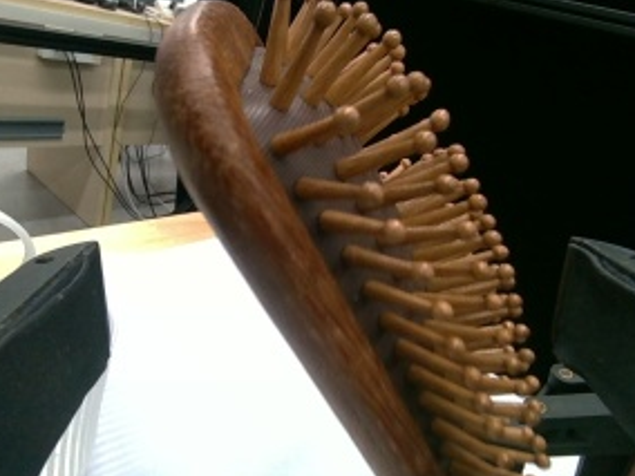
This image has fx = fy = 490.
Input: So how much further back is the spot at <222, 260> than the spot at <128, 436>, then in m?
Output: about 0.230 metres
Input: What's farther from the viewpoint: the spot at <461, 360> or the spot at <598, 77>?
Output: the spot at <598, 77>
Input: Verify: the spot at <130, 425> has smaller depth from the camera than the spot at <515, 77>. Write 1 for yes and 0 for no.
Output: 1
